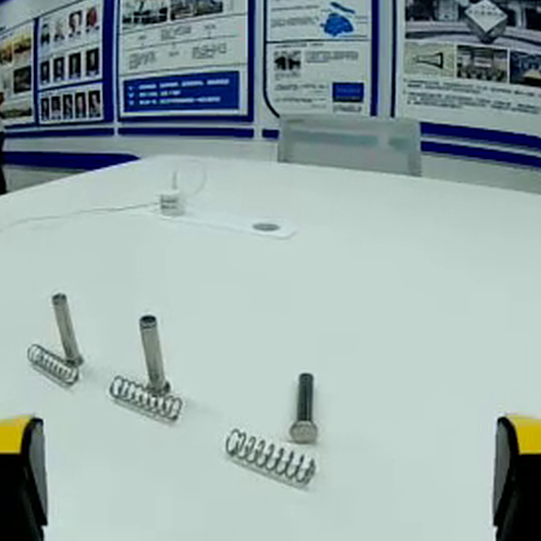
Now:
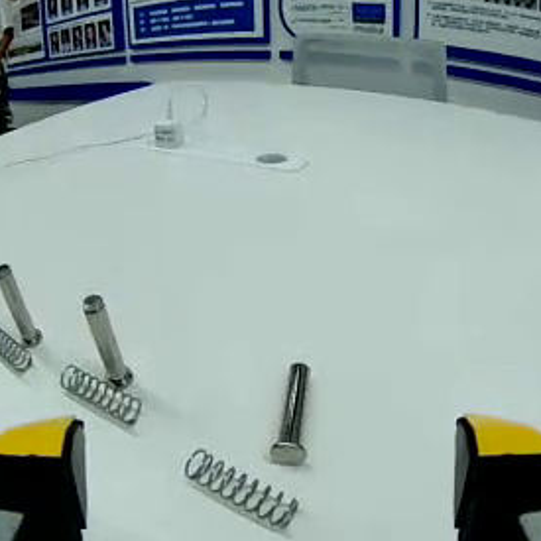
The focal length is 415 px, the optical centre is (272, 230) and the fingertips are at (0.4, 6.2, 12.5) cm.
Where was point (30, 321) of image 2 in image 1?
[75, 345]
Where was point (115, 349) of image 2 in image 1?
[159, 363]
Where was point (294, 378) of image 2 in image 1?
[302, 383]
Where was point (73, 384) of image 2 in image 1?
[121, 392]
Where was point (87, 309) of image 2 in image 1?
[143, 326]
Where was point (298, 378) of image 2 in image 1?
[305, 383]
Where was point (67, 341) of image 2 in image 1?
[111, 360]
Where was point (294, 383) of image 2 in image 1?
[303, 386]
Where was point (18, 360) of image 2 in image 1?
[66, 376]
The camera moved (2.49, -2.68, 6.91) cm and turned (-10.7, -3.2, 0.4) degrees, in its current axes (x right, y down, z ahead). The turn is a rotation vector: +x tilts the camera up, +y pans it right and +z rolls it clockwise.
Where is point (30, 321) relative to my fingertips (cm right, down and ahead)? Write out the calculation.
In image 1: (75, 345)
Lens distortion: too large to triangulate
Depth by eye: about 23.5 cm
Right of the camera: about -15.9 cm
Down from the camera: about 6.0 cm
From the fingertips = (right, down, depth) - fingertips = (-15.9, 6.0, 23.5) - (0.4, 6.2, 12.5) = (-16.3, -0.2, 11.0) cm
Between the fingers? no
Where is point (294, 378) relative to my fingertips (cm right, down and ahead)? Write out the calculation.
In image 1: (302, 383)
Lens distortion: small
With the camera's turn undone = (302, 383) rotated by (10.7, 3.2, -0.4) degrees = (324, 300)
Disparity in y = 300 - 378 = -78 px
Pixels from centre = 300 - 230 = 70 px
Depth = (focal length * move down - pixels from centre * move ahead) / disparity = (415 * (-2.68) - 70 * 6.91) / (-78) = (-1112.2 - 483.7) / (-78) = -1595.9 / (-78) = 20.5 cm
Right of the camera: about 1.1 cm
Down from the camera: about 7.6 cm
From the fingertips = (right, down, depth) - fingertips = (1.1, 7.6, 20.5) - (0.4, 6.2, 12.5) = (0.7, 1.4, 8.0) cm
Between the fingers? no
